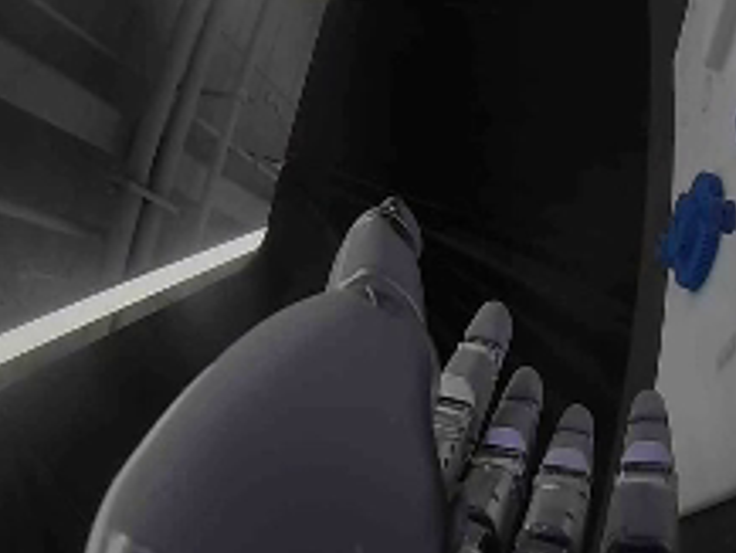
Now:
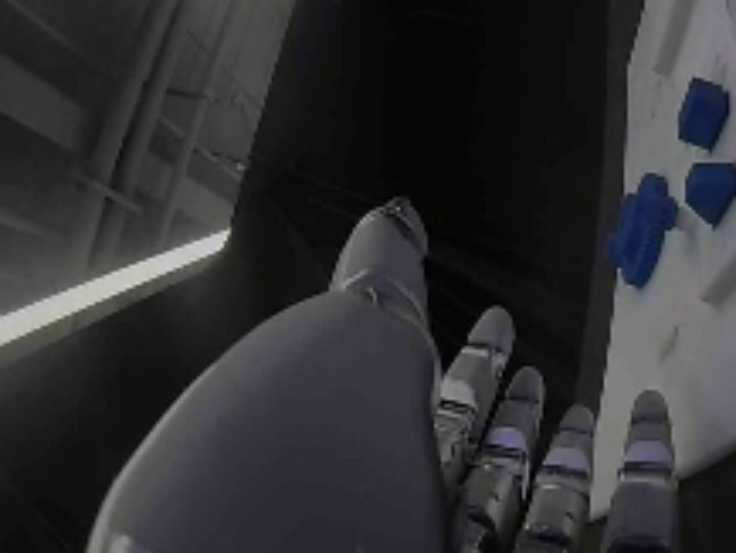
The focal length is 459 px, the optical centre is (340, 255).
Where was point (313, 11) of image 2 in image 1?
[347, 9]
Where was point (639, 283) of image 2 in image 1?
[693, 287]
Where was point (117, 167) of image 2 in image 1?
[153, 168]
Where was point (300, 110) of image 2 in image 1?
[336, 108]
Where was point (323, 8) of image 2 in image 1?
[357, 5]
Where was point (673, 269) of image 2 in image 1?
[731, 275]
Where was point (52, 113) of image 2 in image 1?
[88, 117]
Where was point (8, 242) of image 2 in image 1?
[46, 244]
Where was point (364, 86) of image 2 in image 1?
[400, 83]
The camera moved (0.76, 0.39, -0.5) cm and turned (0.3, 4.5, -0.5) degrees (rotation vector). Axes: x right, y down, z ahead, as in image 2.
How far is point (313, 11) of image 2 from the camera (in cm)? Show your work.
Match in image 1: (347, 9)
Lens distortion: too large to triangulate
Depth by eye ≈ 158.1 cm
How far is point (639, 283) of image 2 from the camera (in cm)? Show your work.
Match in image 1: (693, 287)
Lens distortion: too large to triangulate
Depth by eye ≈ 22.1 cm
